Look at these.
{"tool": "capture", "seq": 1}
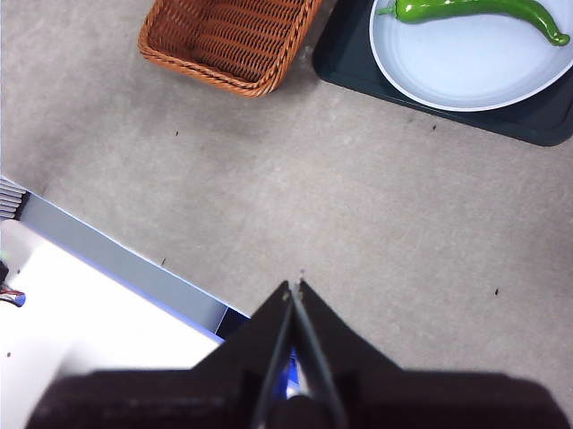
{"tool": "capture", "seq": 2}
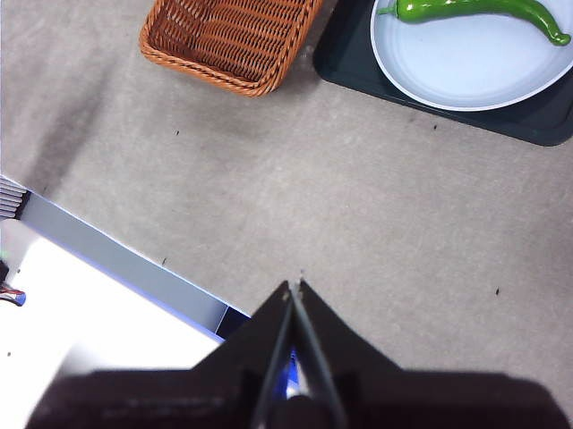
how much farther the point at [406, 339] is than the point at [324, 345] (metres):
0.28
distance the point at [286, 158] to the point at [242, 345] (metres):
0.36
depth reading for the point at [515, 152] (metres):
0.37
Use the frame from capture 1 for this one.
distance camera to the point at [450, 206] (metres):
0.38
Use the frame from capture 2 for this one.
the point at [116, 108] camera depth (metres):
0.53
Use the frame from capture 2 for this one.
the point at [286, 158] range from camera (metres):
0.44
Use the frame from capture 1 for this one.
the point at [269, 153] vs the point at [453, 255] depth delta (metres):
0.08
